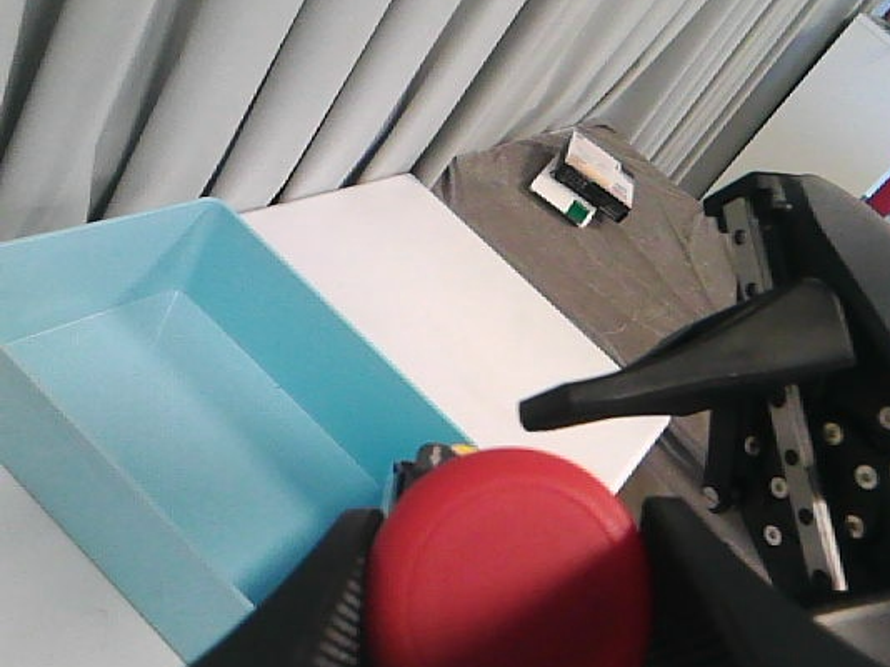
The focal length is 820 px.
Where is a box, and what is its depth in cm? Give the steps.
Pixel: (197, 414)
Edges: (49, 512), (299, 279)
Apparent size = sqrt((299 - 49)^2 + (512 - 279)^2) = 342 px
Actual size: about 25.1 cm
Distance from the camera = focal length * actual size / apparent size = 820 * 25.1 / 342 = 60.2 cm
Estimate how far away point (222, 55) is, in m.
0.633
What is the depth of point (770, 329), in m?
0.189
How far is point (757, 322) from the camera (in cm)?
19.0
